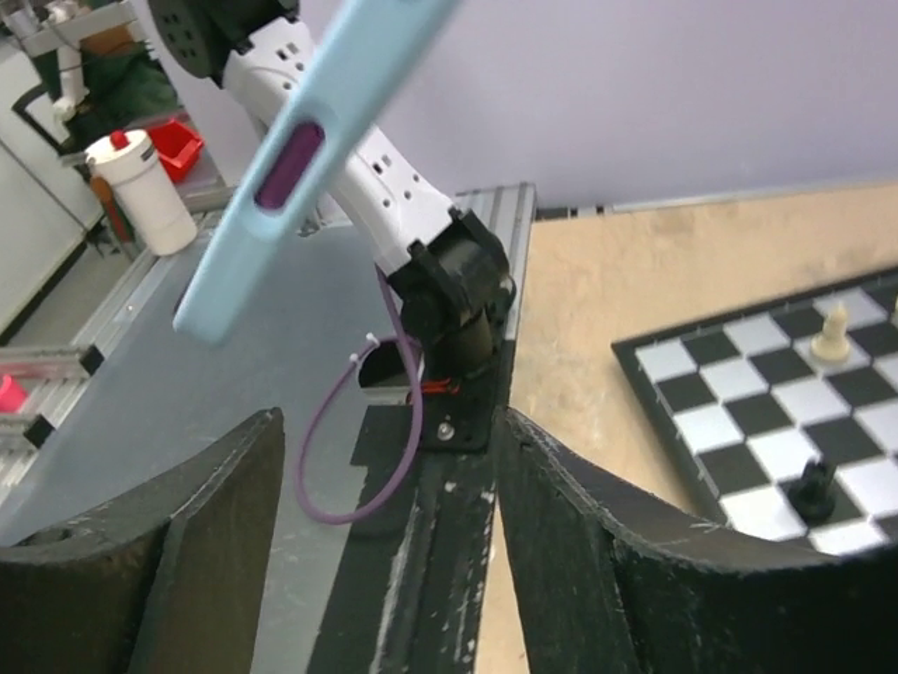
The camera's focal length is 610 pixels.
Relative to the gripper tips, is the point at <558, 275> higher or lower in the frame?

higher

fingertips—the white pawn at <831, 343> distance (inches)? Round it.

roughly 17 inches

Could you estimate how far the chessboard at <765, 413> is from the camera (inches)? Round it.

roughly 17 inches

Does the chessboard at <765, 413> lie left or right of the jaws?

right

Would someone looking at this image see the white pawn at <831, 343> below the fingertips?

no

